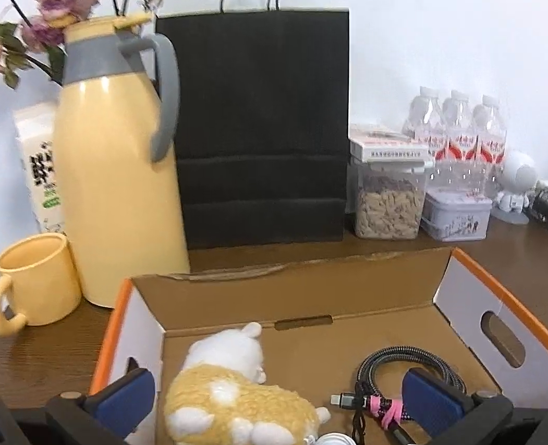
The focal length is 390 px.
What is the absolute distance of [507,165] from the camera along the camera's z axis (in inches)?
24.28

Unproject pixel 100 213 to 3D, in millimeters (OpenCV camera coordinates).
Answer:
(-176, -13, 371)

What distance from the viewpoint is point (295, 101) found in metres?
0.494

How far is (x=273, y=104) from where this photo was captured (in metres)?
0.496

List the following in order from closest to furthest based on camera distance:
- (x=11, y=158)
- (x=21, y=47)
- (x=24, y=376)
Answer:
(x=24, y=376)
(x=21, y=47)
(x=11, y=158)

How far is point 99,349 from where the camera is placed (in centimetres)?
34.7

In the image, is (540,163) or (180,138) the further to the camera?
(540,163)

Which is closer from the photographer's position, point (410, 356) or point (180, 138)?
point (410, 356)

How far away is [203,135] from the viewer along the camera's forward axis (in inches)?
19.91

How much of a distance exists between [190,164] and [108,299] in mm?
209

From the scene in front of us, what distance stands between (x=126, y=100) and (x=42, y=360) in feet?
0.898

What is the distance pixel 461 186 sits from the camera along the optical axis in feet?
2.016

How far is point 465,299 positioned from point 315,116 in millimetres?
296

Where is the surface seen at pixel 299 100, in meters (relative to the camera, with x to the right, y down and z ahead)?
(0.033, -0.161, 0.493)

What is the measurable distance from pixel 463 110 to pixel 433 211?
20.4cm

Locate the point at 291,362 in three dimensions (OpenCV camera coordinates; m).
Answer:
(0.015, 0.124, 0.329)

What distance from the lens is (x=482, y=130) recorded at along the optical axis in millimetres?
603

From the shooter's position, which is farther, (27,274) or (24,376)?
(27,274)

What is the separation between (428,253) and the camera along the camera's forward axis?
0.374 m

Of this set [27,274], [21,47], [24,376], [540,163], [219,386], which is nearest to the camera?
[219,386]

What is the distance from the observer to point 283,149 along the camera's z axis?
1.696 ft

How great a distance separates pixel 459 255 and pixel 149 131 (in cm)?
33.5

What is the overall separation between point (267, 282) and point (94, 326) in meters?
0.198
